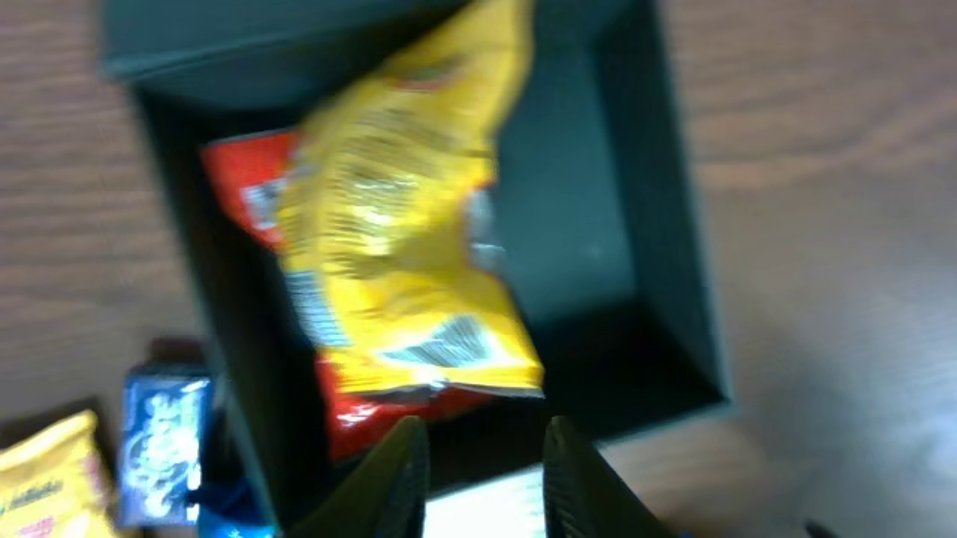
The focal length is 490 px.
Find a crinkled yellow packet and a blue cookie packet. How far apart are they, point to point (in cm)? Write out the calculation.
Crinkled yellow packet: pixel (397, 289), depth ≈ 15.3 cm
Blue cookie packet: pixel (168, 396), depth ≈ 22.9 cm
Gap in the image plane ≈ 13.4 cm
Depth gap = 22.9 - 15.3 = 7.6 cm
Distance = √(gap in the image plane² + depth gap²) = √(13.4² + 7.6²) = 15.4 cm
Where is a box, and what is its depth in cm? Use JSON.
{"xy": [231, 65], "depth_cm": 17.1}
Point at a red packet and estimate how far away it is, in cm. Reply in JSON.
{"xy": [244, 159], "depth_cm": 20.2}
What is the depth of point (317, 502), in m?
0.202
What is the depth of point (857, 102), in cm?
28.3
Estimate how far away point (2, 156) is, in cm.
22.8
